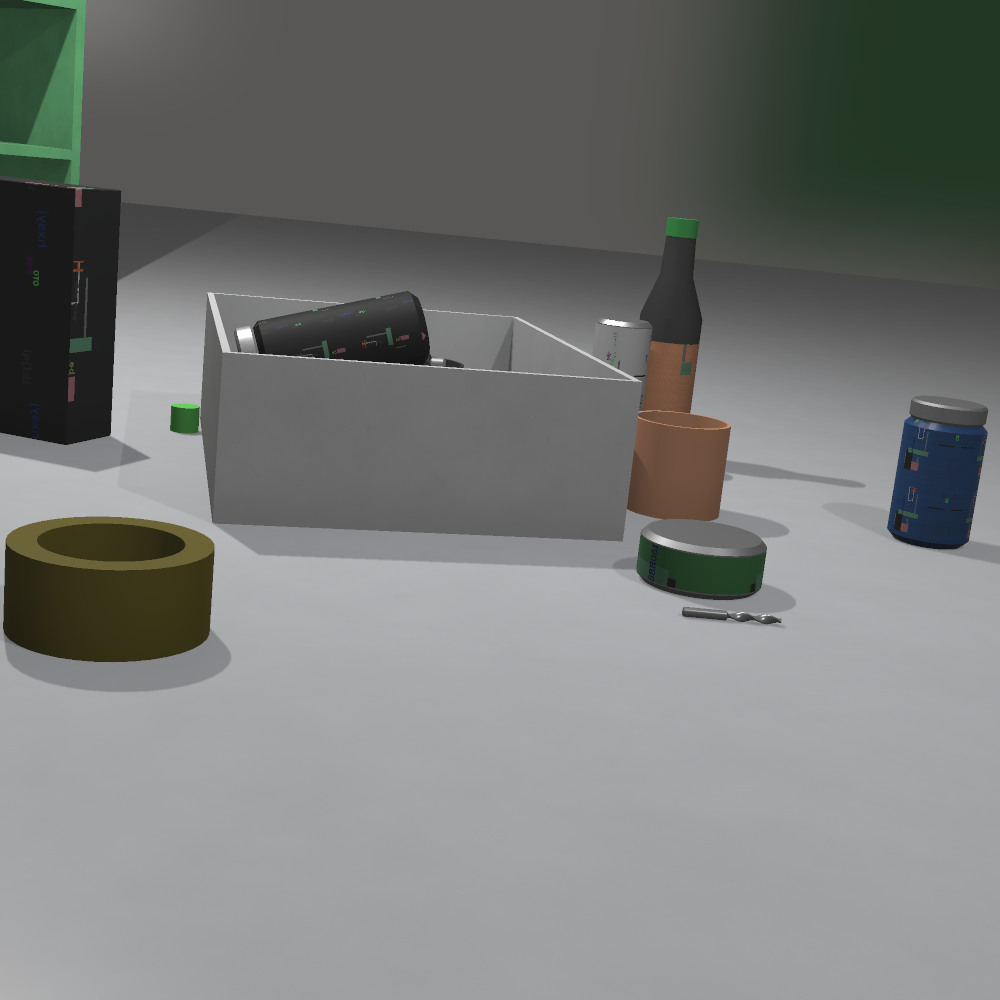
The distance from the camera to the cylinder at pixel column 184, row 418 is 132 cm.
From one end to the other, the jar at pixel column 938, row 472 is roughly 12 cm.
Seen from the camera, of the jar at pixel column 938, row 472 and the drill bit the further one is the jar.
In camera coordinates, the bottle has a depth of 139 cm.
